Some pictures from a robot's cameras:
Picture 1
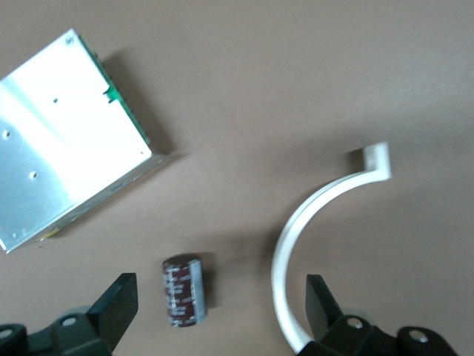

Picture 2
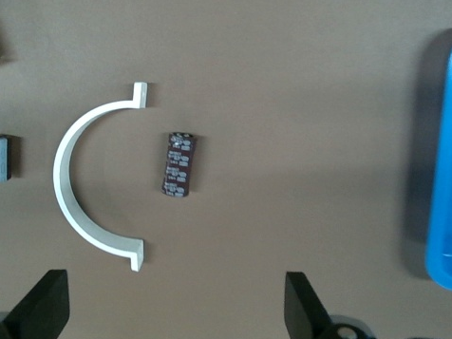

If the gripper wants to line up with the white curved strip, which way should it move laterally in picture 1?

Right.

